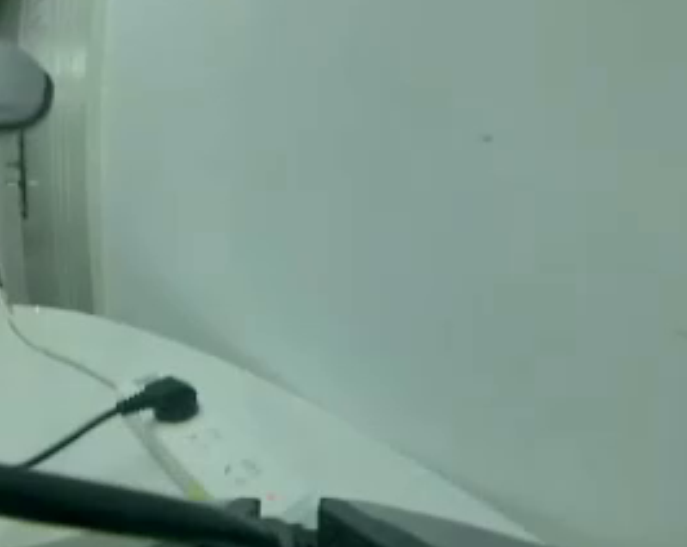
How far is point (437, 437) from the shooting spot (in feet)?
0.883

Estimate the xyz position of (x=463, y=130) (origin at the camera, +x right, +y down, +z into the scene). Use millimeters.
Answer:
(75, -89, 238)

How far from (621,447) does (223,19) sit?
1.612ft

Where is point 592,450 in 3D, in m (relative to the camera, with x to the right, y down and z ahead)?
(0.153, 0.102, 0.205)

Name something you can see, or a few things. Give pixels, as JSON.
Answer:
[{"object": "strip", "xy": [223, 476]}]

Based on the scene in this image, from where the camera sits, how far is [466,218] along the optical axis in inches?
9.60

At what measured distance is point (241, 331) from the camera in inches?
15.61

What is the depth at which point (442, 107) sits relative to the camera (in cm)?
24.4

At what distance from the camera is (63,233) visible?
0.789 metres

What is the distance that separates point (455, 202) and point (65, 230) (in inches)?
34.86

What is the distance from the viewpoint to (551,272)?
0.708ft

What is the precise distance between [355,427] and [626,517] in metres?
0.210

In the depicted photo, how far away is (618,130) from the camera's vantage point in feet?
0.609

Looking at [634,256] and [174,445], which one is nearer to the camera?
[634,256]

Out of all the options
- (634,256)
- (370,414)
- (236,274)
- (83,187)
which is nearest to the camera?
(634,256)

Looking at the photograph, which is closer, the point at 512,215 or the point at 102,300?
the point at 512,215

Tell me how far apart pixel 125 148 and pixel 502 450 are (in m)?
0.606

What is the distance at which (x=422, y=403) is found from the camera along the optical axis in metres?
0.275
